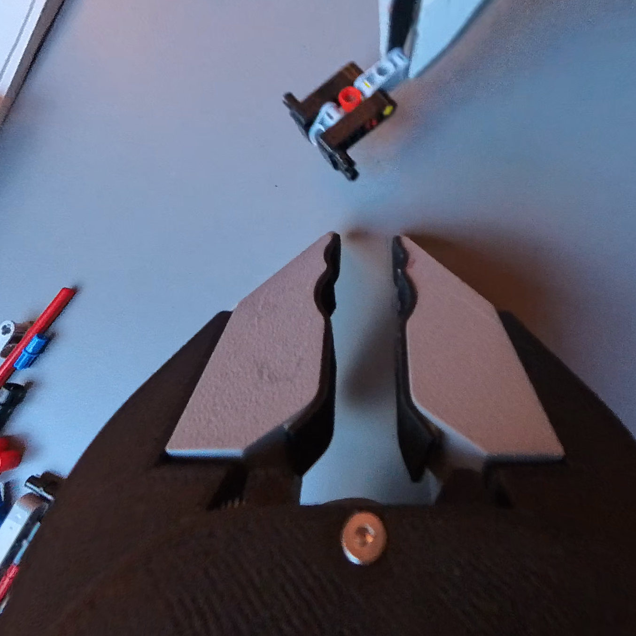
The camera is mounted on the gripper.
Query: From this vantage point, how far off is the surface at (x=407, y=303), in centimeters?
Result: About 10.5 centimeters
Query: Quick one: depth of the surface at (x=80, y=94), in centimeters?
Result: About 20.1 centimeters
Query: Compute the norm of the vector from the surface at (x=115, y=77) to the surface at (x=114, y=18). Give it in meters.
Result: About 0.040 meters
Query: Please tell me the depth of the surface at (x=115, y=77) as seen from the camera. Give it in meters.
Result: About 0.197 meters
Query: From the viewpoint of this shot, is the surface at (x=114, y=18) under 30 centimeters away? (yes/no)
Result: Yes
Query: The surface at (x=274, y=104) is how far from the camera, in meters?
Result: About 0.173 meters
